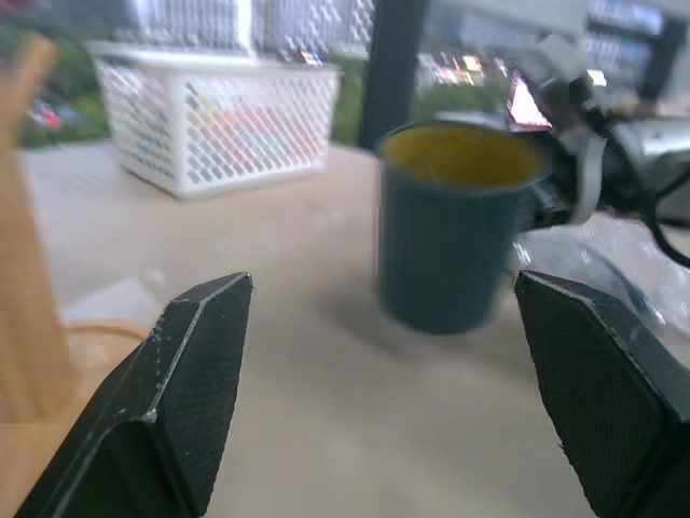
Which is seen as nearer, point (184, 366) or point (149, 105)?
point (184, 366)

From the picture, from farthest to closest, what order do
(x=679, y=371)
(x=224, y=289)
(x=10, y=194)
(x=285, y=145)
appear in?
(x=285, y=145), (x=10, y=194), (x=224, y=289), (x=679, y=371)

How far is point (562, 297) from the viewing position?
8.0cm

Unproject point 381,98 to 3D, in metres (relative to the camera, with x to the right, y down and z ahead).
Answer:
(0.075, -0.336, 0.880)

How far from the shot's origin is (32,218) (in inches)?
6.35

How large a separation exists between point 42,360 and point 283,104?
0.41 m

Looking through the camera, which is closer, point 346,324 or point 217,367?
point 217,367

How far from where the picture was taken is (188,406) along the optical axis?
65 mm

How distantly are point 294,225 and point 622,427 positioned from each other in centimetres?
36.9

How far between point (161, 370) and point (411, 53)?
2.851 feet

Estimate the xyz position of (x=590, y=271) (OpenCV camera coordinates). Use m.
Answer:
(0.209, 0.009, 0.359)

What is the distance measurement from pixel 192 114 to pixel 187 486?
0.43 meters

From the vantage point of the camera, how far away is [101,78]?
18.58 inches

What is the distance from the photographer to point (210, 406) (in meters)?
0.07

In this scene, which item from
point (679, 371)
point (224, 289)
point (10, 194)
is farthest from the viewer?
point (10, 194)

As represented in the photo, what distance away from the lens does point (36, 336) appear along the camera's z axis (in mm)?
178

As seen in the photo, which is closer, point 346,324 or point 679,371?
point 679,371

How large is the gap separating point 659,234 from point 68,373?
334 millimetres

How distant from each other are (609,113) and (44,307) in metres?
0.29

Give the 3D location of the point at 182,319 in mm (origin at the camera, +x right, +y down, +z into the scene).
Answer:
(-27, 10, 70)

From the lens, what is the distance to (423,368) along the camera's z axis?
0.25 meters

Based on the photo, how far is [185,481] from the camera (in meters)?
0.06

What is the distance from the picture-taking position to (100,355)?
21.8 centimetres
